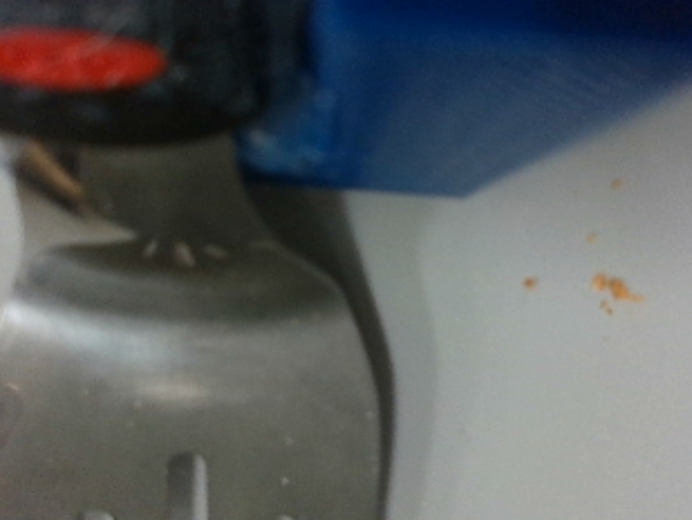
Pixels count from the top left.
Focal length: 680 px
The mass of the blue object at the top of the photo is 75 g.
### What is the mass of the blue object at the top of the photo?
The mass of the blue object is 75 g.

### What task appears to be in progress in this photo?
A slotted metal turner appears to be in use for clearing orange crumbs from a pale surface.

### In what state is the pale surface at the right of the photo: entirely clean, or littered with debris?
Littered with a few crumbs

### Estimate depth: the slotted metal spatula blade at column 195, row 359. Measure in inches. A rough figure will do. Number only.
3

### From this vantage point, how far off is the spot at column 419, row 391 in inches? A rough figure will do. Number only.
3

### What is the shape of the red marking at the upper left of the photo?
An elongated oval

